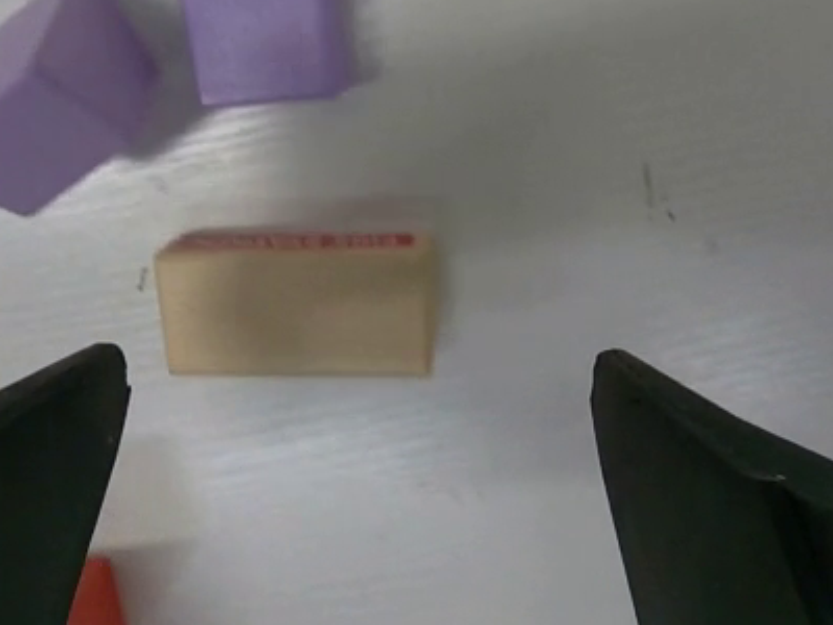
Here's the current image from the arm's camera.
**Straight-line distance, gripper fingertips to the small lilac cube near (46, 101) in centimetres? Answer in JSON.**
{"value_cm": 7.0}

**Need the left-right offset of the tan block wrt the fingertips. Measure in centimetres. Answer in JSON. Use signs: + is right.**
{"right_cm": -2.2}

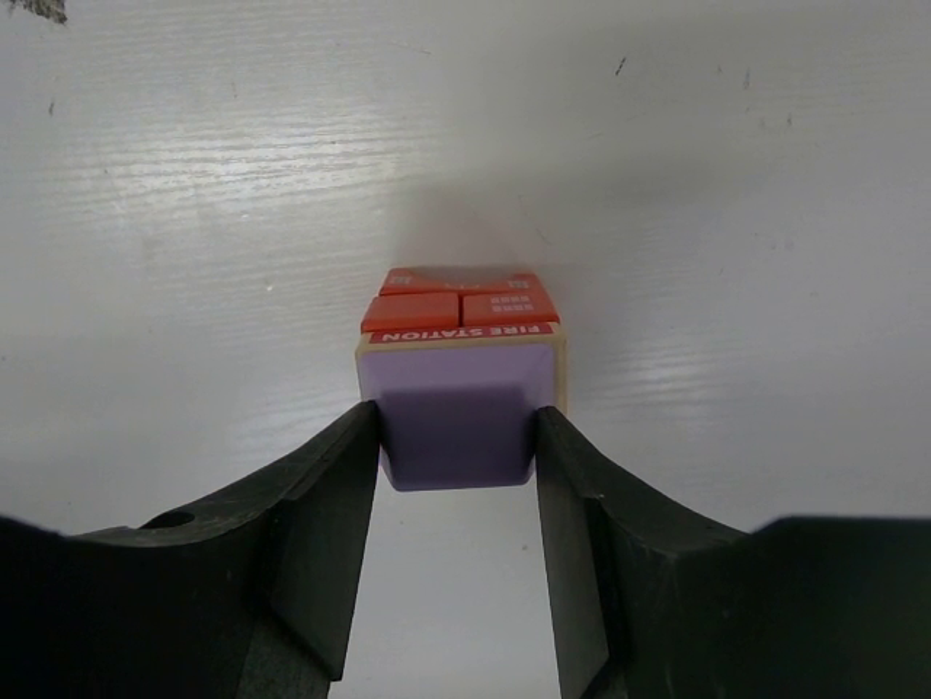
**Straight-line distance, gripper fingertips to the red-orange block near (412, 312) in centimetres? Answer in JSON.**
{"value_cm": 4.1}

